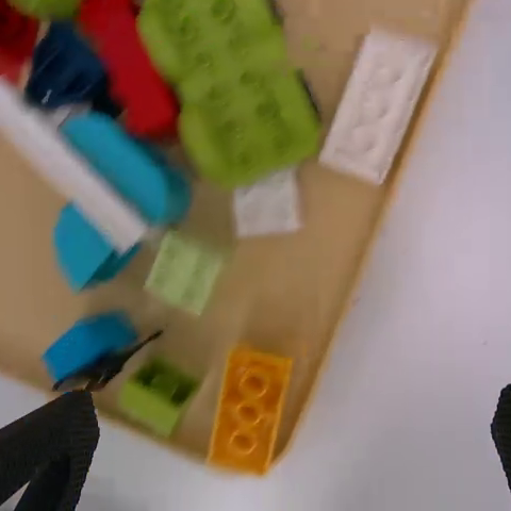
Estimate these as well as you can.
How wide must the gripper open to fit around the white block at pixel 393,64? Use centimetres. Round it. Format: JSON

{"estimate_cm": 3}

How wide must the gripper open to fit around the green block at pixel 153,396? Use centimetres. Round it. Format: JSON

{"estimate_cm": 3}

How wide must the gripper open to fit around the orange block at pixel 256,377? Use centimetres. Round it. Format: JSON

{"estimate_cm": 3}

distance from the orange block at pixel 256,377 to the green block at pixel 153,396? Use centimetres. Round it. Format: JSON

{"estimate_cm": 5}

